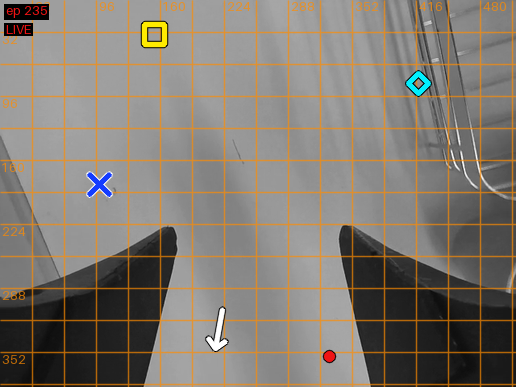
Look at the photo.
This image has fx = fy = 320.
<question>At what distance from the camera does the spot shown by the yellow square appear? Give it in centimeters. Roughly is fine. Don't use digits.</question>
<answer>thirty centimetres</answer>
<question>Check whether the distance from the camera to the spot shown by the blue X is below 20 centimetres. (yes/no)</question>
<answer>no</answer>
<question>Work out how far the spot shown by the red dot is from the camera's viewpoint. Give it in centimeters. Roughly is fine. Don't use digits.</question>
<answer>thirty-one centimetres</answer>
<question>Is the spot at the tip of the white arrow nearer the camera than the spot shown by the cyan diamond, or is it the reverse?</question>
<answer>the spot shown by the cyan diamond</answer>
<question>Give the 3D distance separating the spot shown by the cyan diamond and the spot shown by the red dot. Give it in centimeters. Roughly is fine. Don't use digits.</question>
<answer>twenty-six centimetres</answer>
